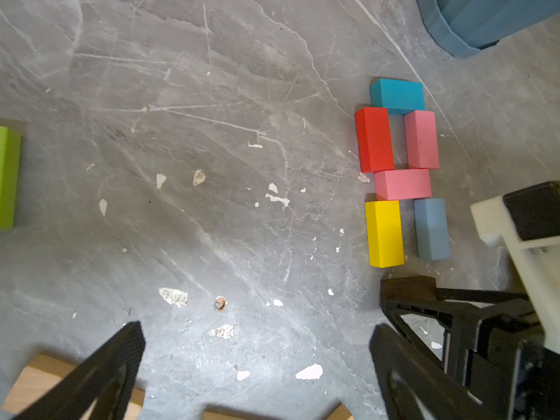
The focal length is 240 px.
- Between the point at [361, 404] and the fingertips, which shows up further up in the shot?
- the fingertips
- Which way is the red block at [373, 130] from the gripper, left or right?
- right
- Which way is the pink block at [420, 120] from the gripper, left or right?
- right
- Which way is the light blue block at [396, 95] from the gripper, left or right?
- right
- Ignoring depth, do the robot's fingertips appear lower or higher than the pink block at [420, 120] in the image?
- lower
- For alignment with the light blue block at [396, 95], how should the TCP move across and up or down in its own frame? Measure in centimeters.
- right by 15 cm, up by 7 cm
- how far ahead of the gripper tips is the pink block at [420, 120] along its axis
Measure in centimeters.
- roughly 21 cm
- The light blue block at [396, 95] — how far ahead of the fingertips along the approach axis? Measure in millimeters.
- roughly 208 mm
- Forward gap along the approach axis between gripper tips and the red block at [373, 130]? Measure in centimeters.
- roughly 18 cm
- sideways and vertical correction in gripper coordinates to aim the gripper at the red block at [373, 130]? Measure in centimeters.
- right by 12 cm, up by 4 cm
